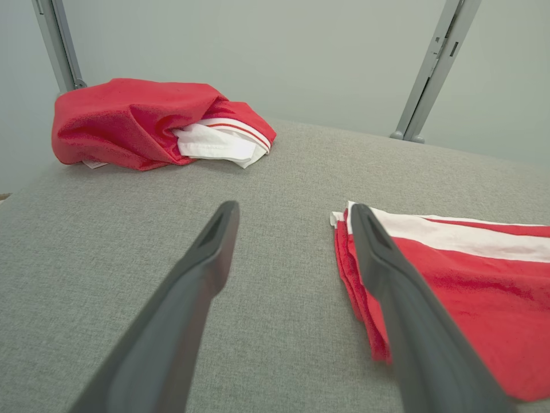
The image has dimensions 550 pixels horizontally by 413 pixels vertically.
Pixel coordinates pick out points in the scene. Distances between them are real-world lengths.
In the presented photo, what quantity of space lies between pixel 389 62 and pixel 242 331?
754mm

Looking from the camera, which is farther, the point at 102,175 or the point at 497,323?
the point at 102,175

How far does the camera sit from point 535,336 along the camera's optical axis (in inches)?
8.10

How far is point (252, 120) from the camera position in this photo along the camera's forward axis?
0.380m

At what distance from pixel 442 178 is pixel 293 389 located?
1.119 feet

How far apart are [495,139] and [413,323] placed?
989mm

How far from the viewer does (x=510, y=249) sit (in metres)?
0.265

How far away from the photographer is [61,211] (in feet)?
0.920

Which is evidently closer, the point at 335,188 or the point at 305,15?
the point at 335,188

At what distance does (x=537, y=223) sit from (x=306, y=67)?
24.42 inches

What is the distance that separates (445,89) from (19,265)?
91.8cm

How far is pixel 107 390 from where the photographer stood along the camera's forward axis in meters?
0.052

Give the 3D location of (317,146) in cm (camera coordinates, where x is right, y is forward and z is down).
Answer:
(6.4, 41.7, -9.0)

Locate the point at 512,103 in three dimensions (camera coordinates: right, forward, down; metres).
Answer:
(0.656, 0.720, -0.284)

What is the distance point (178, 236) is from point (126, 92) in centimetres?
17.9

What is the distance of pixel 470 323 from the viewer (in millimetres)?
211

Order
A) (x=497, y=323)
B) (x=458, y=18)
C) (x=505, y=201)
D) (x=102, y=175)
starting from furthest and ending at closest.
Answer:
(x=458, y=18) → (x=505, y=201) → (x=102, y=175) → (x=497, y=323)

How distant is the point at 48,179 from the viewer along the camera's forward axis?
0.323 metres

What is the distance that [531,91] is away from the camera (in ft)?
2.269

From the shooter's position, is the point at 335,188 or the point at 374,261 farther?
the point at 335,188

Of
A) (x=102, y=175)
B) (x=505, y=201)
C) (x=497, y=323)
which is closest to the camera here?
(x=497, y=323)

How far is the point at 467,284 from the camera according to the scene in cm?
23.1

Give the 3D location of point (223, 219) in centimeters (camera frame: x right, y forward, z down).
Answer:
(-1.7, 9.5, 0.4)
